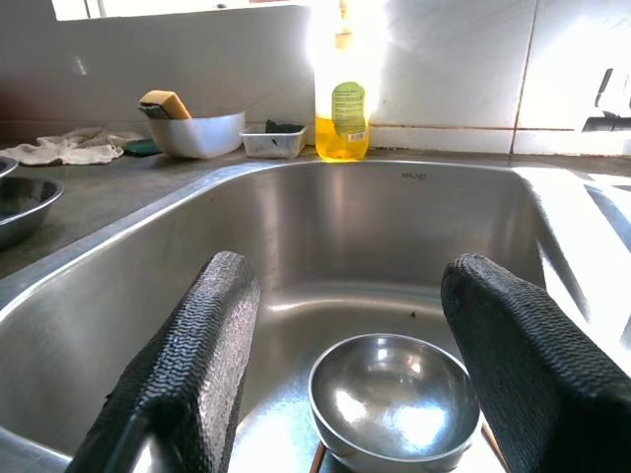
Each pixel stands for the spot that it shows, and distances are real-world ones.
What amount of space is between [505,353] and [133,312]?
0.967 feet

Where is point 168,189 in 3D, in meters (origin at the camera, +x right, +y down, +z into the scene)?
(-0.151, -0.043, 0.411)

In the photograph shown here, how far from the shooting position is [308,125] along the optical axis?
56.5 cm

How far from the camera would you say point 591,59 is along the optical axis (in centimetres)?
44.7

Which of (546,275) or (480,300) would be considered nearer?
(480,300)

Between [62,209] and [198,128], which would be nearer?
[62,209]

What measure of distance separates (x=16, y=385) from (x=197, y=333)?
0.21 metres

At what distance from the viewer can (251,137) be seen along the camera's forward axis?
50.9cm

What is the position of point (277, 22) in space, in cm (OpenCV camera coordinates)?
(-5.0, -27.6, 52.6)

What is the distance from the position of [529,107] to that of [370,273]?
0.932 feet

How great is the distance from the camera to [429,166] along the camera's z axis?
1.597 ft

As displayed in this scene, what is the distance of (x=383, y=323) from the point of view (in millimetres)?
510

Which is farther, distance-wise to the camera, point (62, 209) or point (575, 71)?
point (575, 71)

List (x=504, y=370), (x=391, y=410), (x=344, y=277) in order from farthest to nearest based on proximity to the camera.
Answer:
(x=344, y=277), (x=391, y=410), (x=504, y=370)

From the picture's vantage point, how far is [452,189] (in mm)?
481

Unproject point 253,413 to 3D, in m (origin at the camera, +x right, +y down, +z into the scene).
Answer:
(-0.060, 0.177, 0.389)

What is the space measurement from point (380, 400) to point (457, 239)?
0.752 feet

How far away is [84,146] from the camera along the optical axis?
62.2 cm

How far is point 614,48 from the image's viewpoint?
437 mm

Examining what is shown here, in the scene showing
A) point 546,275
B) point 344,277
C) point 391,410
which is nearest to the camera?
point 391,410

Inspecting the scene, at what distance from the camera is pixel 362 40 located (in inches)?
18.42

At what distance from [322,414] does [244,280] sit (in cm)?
28.4

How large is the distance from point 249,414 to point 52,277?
0.750 ft
